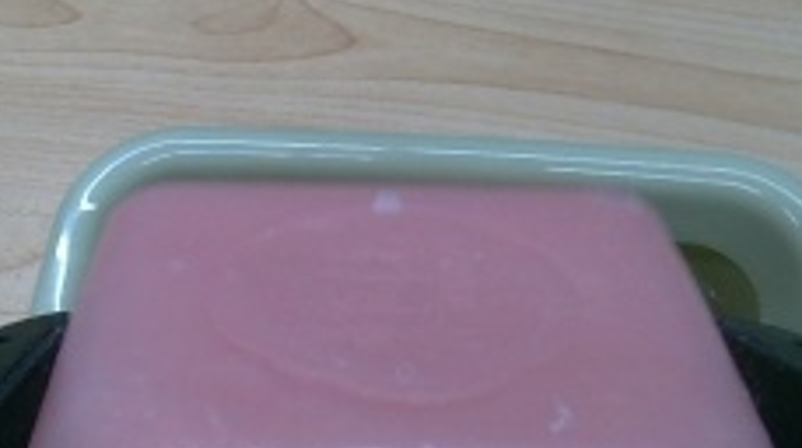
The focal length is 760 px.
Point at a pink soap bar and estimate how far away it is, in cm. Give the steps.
Pixel: (401, 407)
Opposite edges: (51, 394), (751, 403)
Span in the image = √((751 - 51)² + (403 - 394)²) = 700 px
Actual span ≈ 7.3 cm
Distance = focal length × actual span / span in the image = 760 × 7.3 / 700 = 7.9 cm
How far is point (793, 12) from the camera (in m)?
0.17
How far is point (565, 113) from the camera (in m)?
0.16
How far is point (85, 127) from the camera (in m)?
0.17
